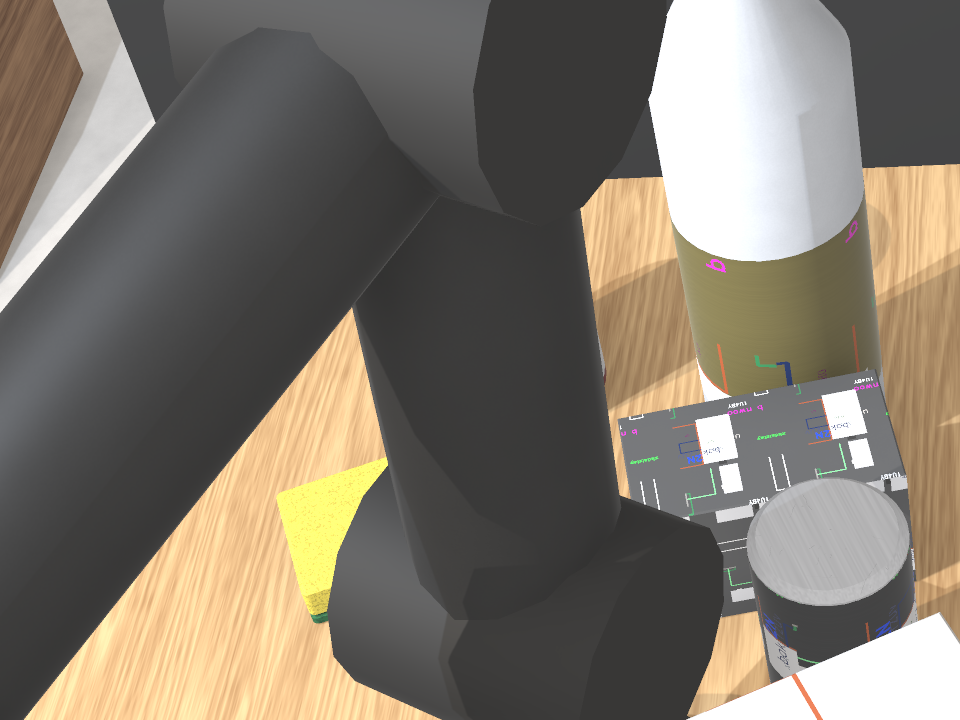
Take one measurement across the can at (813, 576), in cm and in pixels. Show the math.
True span ≈ 6.5 cm
Opposite edges: (753, 588), (911, 559)
Span in pixels = sqrt((911 - 753)^2 + (588 - 559)^2) = 161 px
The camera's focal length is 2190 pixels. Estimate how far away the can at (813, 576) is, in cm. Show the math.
Distance = focal length * true span / span in pixels = 2190 * 6.5 / 161 = 88.4 cm
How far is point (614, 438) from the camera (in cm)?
111.3
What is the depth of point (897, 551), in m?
0.878
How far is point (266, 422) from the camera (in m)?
1.171
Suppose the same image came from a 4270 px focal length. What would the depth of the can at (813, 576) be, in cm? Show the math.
Distance = focal length * true span / span in pixels = 4270 * 6.5 / 161 = 172.4 cm
